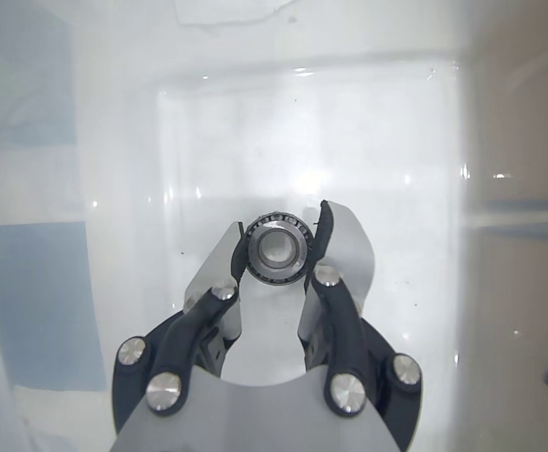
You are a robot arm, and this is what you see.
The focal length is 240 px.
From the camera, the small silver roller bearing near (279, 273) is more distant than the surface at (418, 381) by 5.4 cm.
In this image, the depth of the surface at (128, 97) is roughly 13.0 cm.
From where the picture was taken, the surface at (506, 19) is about 9.8 cm away.
